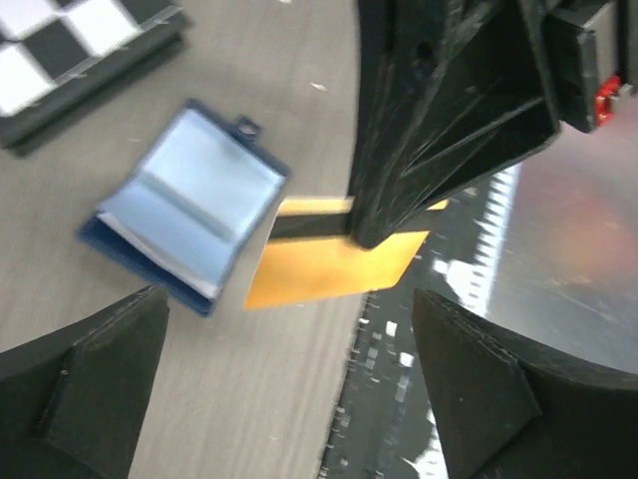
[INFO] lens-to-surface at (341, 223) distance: 16.6 cm.
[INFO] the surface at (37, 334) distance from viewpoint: 30.4 cm.
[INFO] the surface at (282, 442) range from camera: 37.0 cm.
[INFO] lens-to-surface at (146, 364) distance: 12.5 cm.
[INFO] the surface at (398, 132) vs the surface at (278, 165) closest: The surface at (398, 132).
